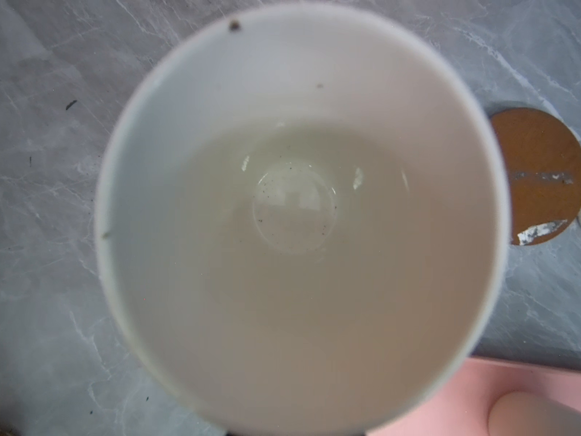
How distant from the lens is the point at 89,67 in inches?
8.78

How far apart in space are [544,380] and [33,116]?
0.501m

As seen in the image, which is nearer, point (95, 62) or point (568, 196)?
point (568, 196)

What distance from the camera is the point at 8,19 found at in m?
0.225

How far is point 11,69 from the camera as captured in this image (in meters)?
0.225

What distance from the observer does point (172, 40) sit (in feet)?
0.727

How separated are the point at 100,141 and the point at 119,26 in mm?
100

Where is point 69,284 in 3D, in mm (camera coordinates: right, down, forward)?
(-196, 55, 222)

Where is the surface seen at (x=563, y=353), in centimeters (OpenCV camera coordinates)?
(23.9, 11.0, 21.2)

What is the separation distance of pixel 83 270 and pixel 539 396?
1.296ft

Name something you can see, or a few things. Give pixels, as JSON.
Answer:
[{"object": "pale cup", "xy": [294, 226]}]

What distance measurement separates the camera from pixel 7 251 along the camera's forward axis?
0.223 m

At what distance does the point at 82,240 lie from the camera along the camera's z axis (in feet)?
0.728

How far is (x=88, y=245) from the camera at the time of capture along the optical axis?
22.2cm

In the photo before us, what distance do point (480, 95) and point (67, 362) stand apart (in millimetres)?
430

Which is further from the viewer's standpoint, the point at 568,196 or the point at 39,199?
the point at 39,199

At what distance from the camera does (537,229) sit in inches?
7.96
